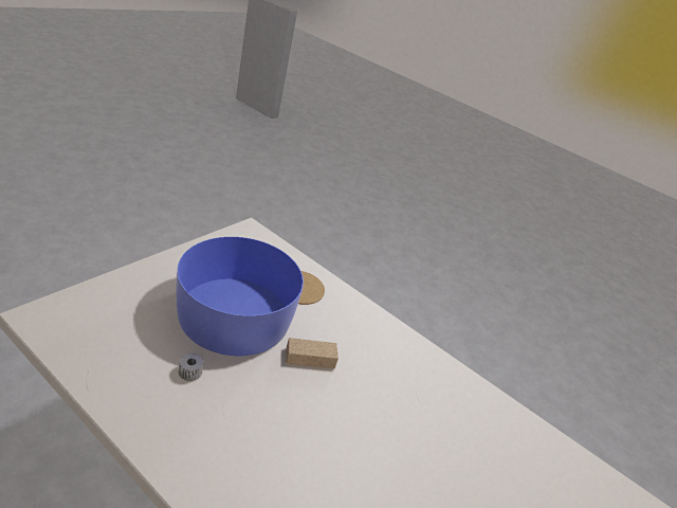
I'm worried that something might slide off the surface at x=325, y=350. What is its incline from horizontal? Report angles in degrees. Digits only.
0
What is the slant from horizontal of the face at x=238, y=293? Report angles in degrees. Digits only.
0
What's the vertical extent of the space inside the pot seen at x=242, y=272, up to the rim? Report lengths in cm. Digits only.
9.2
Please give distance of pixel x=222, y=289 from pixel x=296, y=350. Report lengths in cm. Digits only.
20.2
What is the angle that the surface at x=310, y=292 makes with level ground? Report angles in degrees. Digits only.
0
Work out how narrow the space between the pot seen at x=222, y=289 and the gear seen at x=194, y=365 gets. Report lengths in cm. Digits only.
3.1
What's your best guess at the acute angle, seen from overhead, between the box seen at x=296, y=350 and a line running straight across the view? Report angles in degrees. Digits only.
5
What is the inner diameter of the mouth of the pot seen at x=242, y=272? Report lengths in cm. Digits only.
20.0
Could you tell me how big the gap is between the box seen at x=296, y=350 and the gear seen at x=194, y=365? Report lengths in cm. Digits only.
13.2
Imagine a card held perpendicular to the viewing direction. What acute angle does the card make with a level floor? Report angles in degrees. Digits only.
56
